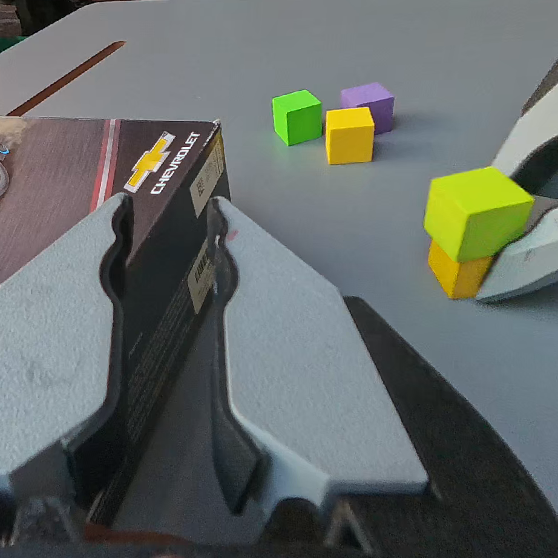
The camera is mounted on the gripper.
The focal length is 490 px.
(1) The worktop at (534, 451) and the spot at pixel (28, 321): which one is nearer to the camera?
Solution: the spot at pixel (28, 321)
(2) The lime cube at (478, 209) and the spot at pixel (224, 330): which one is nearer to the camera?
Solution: the spot at pixel (224, 330)
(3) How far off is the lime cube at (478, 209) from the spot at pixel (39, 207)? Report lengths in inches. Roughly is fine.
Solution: 7 in
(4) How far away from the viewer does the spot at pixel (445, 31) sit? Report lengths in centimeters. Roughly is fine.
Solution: 46 cm
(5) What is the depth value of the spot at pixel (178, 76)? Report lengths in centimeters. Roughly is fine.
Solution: 44 cm
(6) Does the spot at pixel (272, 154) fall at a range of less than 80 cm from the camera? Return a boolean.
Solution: true
